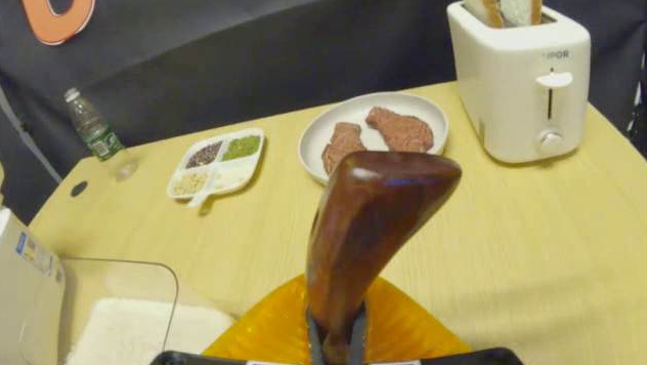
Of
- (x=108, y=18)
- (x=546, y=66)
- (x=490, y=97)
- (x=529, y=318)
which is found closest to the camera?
(x=529, y=318)

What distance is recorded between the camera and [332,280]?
0.094 metres

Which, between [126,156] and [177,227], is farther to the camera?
[126,156]

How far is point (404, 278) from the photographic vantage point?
0.901ft

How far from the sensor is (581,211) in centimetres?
24.8

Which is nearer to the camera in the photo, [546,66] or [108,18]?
[546,66]

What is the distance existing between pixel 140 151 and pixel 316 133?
0.457 m

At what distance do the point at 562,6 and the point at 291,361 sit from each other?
2.540 ft

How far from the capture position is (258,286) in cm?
31.3

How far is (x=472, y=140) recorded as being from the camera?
0.382 metres

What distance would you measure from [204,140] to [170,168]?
8.8 cm

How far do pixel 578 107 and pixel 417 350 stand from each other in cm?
31.4

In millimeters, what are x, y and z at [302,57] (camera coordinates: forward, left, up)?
(593, 42, 273)

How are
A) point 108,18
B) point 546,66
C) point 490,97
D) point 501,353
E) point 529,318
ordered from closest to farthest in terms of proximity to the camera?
point 501,353 < point 529,318 < point 546,66 < point 490,97 < point 108,18

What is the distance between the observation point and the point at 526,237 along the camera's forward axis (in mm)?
257

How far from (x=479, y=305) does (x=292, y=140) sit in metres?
0.384

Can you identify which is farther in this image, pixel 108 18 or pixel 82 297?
pixel 108 18

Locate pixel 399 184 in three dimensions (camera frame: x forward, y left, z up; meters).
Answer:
(0.075, -0.018, -0.001)

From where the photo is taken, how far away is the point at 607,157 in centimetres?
27.3

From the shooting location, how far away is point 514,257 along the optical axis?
0.813ft

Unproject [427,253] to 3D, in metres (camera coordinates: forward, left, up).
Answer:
(0.286, -0.095, -0.077)

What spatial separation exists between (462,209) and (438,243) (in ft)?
0.166

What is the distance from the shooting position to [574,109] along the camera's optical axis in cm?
24.9
